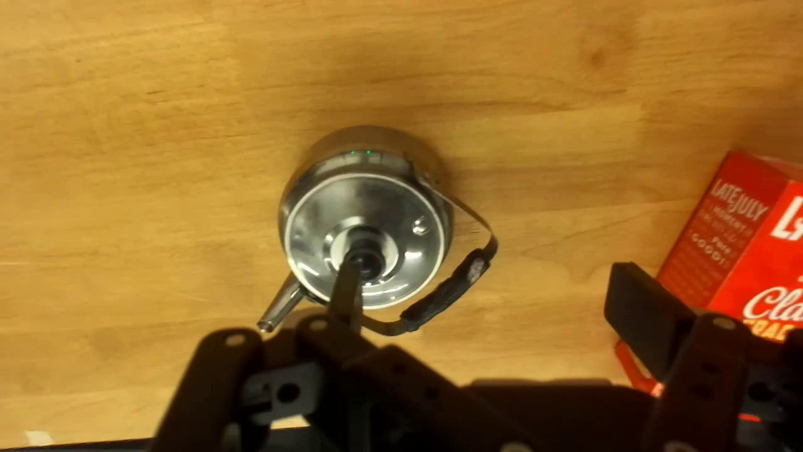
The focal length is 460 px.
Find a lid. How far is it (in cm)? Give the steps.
Position in the image: (364, 218)
Edge pixels: (285, 223), (444, 255)
Span in the image = √((444 − 285)² + (255 − 223)²) = 162 px
True span ≈ 9.5 cm
Depth = focal length × true span / span in the image = 460 × 9.5 / 162 = 27.0 cm
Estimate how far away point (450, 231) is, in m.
0.28
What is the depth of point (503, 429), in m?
0.07
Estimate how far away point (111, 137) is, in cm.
31.8
